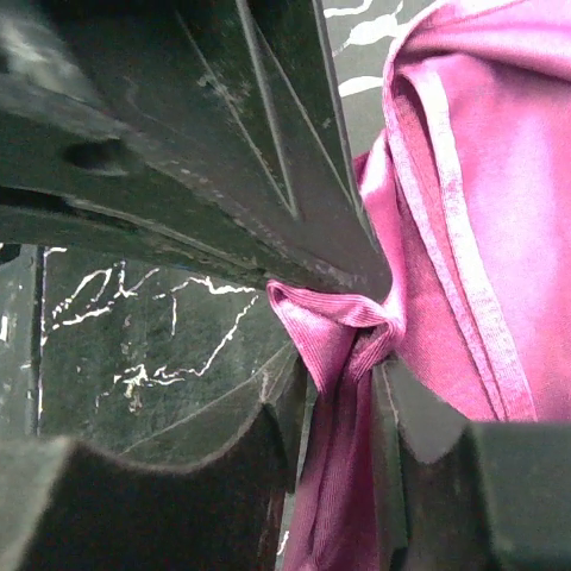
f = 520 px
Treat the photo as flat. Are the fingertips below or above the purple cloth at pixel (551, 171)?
below
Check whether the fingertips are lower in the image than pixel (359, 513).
no
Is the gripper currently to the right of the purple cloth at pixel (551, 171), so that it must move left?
no
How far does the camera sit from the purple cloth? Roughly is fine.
152 mm
